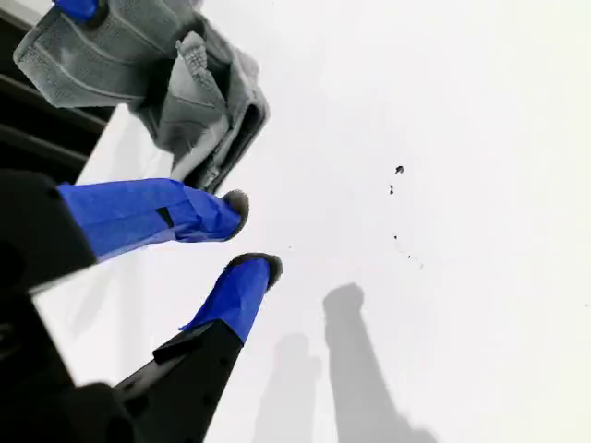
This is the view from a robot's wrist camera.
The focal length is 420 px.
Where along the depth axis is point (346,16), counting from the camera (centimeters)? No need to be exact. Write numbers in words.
twenty-one centimetres
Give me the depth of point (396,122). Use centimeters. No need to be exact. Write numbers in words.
sixteen centimetres
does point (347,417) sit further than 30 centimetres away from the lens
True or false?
false
